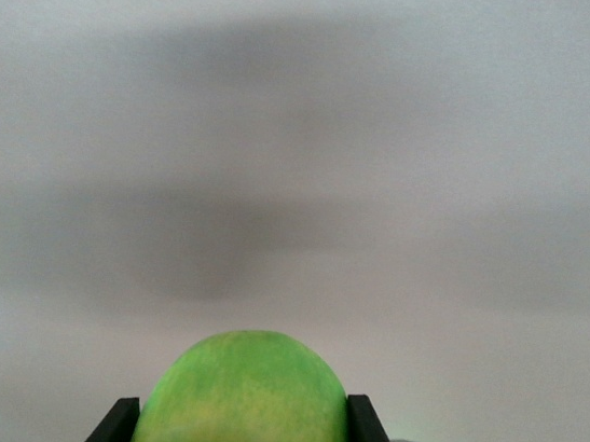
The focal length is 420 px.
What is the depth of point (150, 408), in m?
0.131
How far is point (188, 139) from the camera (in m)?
0.283
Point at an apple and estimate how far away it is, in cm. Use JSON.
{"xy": [241, 432], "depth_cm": 11.6}
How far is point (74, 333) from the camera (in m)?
0.426
